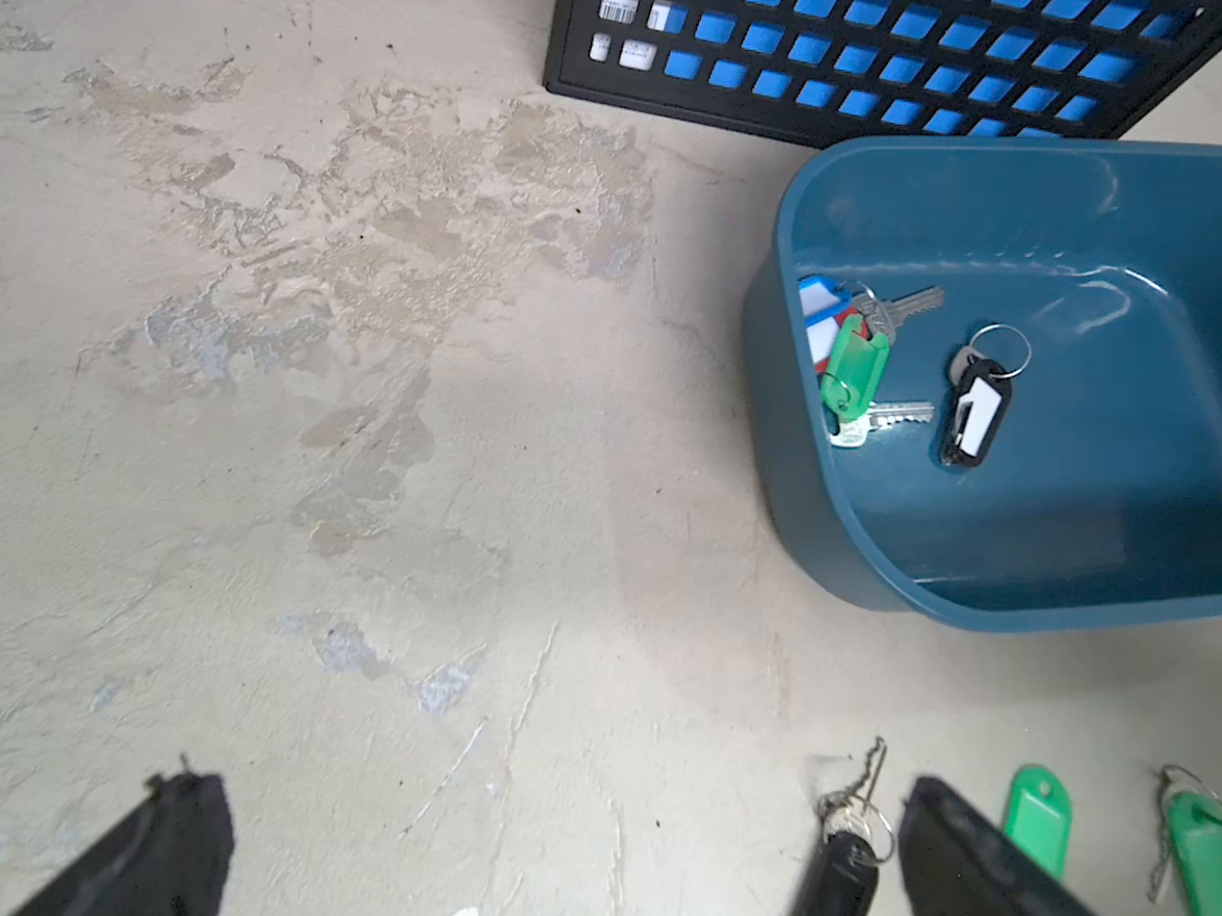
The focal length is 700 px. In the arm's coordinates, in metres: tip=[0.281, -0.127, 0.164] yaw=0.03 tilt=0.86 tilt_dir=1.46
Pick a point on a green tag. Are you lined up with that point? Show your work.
Green tag: pixel (1041, 804)
Going straight down, the gripper lands at: (493, 754)
Gap right in the picture ≈ 0.196 m
Gap up in the picture ≈ -0.018 m
Picture right, in the arm's axes = (cos(yaw), sin(yaw)) = (cos(0.03), sin(0.03)) = (1.000, 0.030)
Picture up, in the arm's axes = (-sin(yaw), cos(yaw)) = (-0.030, 1.000)
Move = gap right × picture right + gap up × picture up = 0.196 × (1.000, 0.030) + (-0.018) × (-0.030, 1.000) = (0.197, -0.012) m
Target = tip + move = (0.281, -0.127) + (0.197, -0.012) = (0.478, -0.139) m
Length of the move = √(0.197² + (-0.012)²) = 0.197 m
Lined up (within 0.02 m)? 0.197 ≥ 0.02, so no
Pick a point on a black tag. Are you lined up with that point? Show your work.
Black tag: pixel (979, 400)
Going straight down, the gripper lands at: (493, 754)
Gap right in the picture ≈ 0.199 m
Gap up in the picture ≈ 0.124 m
Picture right, in the arm's axes = (cos(yaw), sin(yaw)) = (cos(0.03), sin(0.03)) = (1.000, 0.030)
Picture up, in the arm's axes = (-sin(yaw), cos(yaw)) = (-0.030, 1.000)
Move = gap right × picture right + gap up × picture up = 0.199 × (1.000, 0.030) + 0.124 × (-0.030, 1.000) = (0.195, 0.130) m
Target = tip + move = (0.281, -0.127) + (0.195, 0.130) = (0.476, 0.003) m
Length of the move = √(0.195² + 0.130²) = 0.234 m
Lined up (within 0.02 m)? 0.234 ≥ 0.02, so no
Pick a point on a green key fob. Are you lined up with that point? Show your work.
Green key fob: pixel (1200, 820)
Going straight down, the gripper lands at: (493, 754)
Gap right in the picture ≈ 0.257 m
Gap up in the picture ≈ -0.025 m
Picture right, in the arm's axes = (cos(yaw), sin(yaw)) = (cos(0.03), sin(0.03)) = (1.000, 0.030)
Picture up, in the arm's axes = (-sin(yaw), cos(yaw)) = (-0.030, 1.000)
Move = gap right × picture right + gap up × picture up = 0.257 × (1.000, 0.030) + (-0.025) × (-0.030, 1.000) = (0.258, -0.017) m
Target = tip + move = (0.281, -0.127) + (0.258, -0.017) = (0.539, -0.144) m
Length of the move = √(0.258² + (-0.017)²) = 0.259 m
Lined up (within 0.02 m)? 0.259 ≥ 0.02, so no
